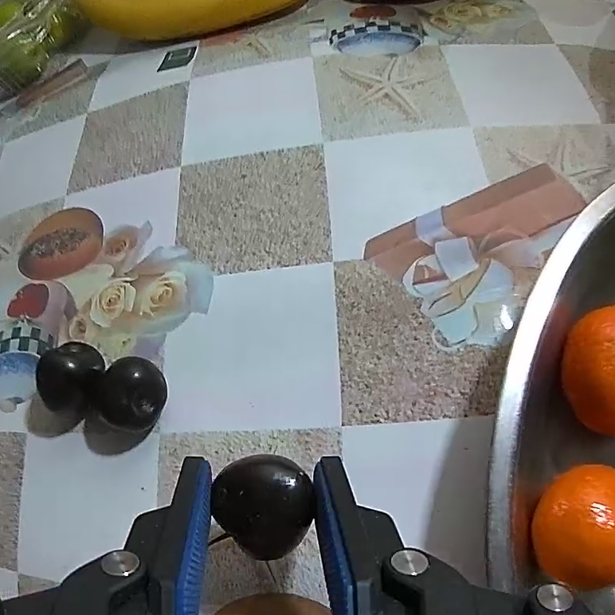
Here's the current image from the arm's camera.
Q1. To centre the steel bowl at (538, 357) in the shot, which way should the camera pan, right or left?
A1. right

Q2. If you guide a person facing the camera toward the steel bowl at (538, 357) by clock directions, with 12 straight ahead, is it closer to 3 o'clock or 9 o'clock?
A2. 9 o'clock

